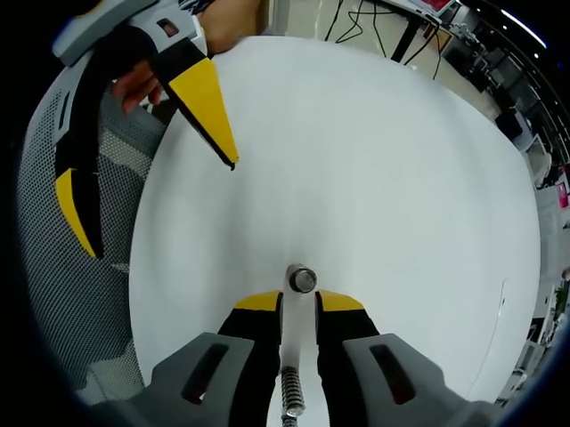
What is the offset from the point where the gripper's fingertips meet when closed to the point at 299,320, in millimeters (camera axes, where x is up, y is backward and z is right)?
(-30, -13, 2)

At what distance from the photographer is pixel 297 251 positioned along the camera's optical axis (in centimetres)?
15.5

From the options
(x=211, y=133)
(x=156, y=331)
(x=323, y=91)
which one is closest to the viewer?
(x=211, y=133)

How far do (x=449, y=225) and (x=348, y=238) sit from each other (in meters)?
0.14

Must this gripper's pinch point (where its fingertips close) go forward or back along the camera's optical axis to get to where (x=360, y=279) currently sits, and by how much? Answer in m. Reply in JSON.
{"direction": "forward", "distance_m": 0.025}

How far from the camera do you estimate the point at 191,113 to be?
6.6 cm

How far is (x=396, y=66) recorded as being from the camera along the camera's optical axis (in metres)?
0.26

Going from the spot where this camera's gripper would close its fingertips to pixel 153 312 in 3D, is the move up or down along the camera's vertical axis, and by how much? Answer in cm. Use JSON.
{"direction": "down", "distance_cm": 3.8}

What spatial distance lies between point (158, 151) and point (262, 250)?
0.556ft

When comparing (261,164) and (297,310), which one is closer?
(297,310)

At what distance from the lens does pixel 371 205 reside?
0.17 metres

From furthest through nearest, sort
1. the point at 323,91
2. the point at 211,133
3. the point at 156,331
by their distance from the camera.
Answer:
the point at 323,91 → the point at 156,331 → the point at 211,133

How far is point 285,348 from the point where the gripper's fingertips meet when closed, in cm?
5.7

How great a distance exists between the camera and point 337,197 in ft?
0.56

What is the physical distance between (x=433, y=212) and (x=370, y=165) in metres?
0.10

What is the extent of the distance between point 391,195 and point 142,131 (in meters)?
0.29

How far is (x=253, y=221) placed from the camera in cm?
15.9

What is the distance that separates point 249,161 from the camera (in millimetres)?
174

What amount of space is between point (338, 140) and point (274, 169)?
0.08 meters

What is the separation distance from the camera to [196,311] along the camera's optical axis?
133mm

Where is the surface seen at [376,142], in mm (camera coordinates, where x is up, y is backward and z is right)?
(78, -192, 96)

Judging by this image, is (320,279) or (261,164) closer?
(320,279)

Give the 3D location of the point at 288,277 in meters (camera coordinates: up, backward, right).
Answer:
(-0.055, -0.148, -0.003)

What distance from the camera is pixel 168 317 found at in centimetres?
12.8

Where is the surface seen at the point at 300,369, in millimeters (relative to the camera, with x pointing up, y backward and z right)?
(-142, -124, 7)

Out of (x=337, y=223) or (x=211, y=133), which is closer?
(x=211, y=133)

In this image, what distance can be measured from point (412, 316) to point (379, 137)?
20.3cm
